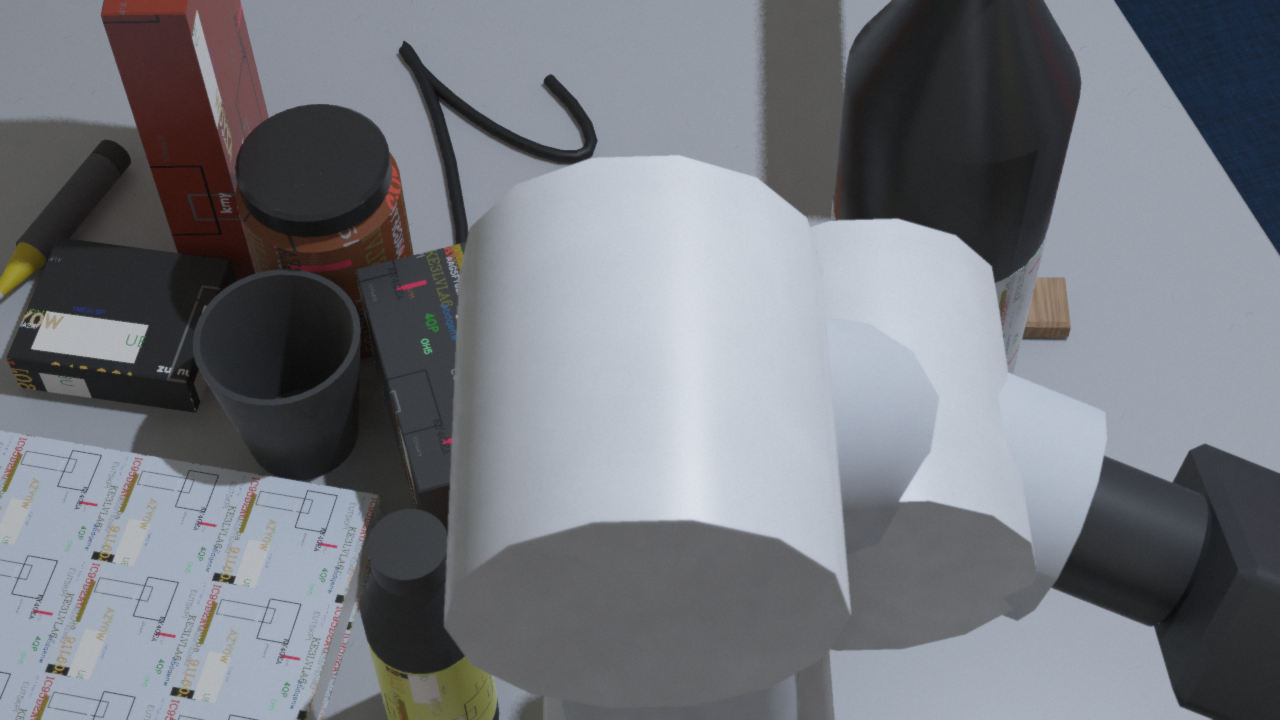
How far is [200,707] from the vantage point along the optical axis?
85.0 cm

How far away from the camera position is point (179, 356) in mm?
951

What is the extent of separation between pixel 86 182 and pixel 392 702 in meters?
0.352

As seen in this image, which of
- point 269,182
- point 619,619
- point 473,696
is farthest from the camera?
point 269,182

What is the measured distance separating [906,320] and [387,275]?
31.9 centimetres

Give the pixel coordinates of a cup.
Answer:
[285, 358]

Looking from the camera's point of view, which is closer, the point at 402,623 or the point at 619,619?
the point at 619,619

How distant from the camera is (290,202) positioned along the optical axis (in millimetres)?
893

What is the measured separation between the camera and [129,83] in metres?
0.894

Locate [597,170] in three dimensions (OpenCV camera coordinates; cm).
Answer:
(-1.1, -5.0, 53.4)

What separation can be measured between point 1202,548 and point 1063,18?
494mm

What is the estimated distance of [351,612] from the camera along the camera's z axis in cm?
90.2

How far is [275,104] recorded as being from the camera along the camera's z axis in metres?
1.076

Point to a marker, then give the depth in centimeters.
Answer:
[65, 212], 101.4 centimeters

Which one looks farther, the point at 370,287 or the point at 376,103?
the point at 376,103

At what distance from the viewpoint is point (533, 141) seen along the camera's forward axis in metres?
1.051

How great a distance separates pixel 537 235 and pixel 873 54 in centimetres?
26.2

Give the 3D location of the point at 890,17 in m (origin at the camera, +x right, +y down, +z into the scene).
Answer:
(0.092, -0.126, 0.749)

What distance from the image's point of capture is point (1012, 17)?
721mm
